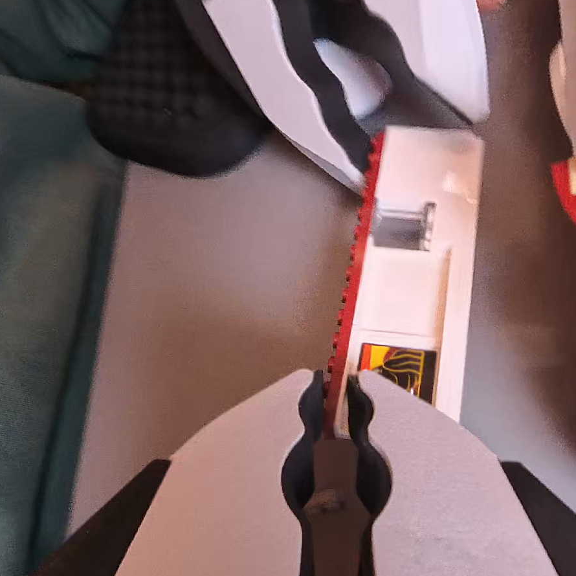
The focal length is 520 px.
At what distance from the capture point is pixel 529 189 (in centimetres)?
17.4

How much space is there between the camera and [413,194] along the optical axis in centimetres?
17.5

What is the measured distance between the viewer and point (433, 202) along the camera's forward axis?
0.564ft

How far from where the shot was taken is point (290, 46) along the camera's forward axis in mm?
201

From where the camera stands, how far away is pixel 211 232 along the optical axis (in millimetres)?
276
